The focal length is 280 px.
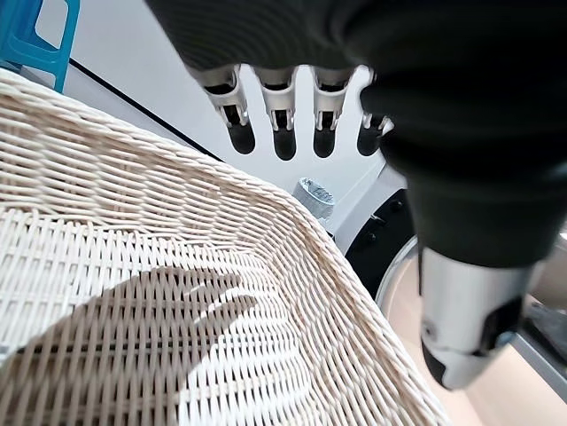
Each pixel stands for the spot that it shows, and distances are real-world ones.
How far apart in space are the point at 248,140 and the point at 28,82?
10.7cm

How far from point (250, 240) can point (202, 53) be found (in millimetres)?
181

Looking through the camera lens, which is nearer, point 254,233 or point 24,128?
point 24,128

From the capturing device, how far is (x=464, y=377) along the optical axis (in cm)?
7.8

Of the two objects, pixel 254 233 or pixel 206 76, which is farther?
pixel 254 233

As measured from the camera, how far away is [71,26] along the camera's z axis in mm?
877

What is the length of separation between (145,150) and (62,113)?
0.04m

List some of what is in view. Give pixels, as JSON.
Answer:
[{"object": "blue stool", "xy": [31, 36]}]

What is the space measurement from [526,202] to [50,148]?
0.20 m

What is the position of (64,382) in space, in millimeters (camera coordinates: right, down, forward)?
(-86, 58, 105)

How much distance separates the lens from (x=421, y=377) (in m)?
0.15

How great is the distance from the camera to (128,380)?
0.12 metres

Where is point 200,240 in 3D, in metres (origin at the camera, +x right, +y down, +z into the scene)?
(-0.072, 0.009, 0.224)

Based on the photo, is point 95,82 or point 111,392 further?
point 95,82

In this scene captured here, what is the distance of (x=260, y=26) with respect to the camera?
2.46 inches

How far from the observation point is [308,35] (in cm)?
6.2

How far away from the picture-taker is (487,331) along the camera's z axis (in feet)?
0.22

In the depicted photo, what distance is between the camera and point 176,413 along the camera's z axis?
0.398 feet
